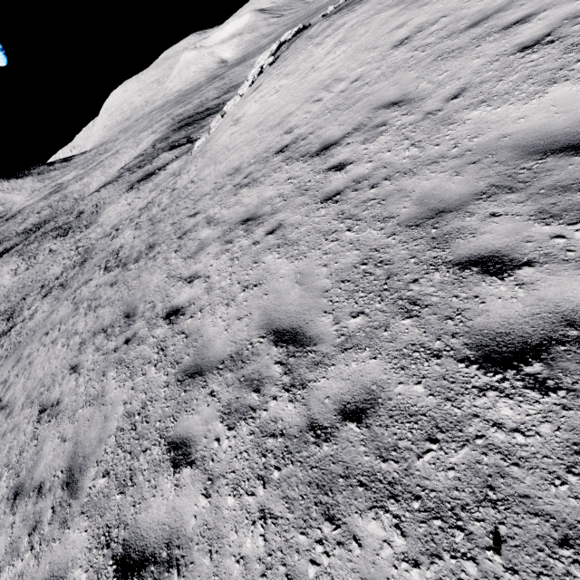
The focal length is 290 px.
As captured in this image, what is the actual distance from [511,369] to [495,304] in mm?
638

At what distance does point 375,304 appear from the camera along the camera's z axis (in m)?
3.39

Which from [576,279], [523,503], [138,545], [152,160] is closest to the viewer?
[523,503]

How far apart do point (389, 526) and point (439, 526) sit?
34 cm

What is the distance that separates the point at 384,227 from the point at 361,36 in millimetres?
9561

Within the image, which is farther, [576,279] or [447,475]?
[576,279]

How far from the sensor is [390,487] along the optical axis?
2.20 m

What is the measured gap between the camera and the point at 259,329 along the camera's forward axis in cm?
425

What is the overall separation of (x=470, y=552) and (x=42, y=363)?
12356 millimetres

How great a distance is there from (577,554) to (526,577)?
0.30 metres

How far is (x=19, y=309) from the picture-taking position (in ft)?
81.3

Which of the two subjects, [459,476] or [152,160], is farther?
[152,160]

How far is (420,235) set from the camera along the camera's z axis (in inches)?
147

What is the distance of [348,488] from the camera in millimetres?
2342

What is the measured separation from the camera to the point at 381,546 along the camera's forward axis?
2.01 metres

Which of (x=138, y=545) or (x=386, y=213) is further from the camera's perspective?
(x=386, y=213)

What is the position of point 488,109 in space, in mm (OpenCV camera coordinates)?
(3153, -2879, 4617)

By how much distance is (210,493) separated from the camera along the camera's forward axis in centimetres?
299

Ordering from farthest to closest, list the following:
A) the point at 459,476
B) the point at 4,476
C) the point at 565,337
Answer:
the point at 4,476
the point at 565,337
the point at 459,476

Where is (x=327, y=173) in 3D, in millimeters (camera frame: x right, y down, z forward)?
(815, -2522, 6281)

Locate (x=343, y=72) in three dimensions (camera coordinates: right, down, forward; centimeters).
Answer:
(167, -687, 914)

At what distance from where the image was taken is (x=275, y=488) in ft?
8.73

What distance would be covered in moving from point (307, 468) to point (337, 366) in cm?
99
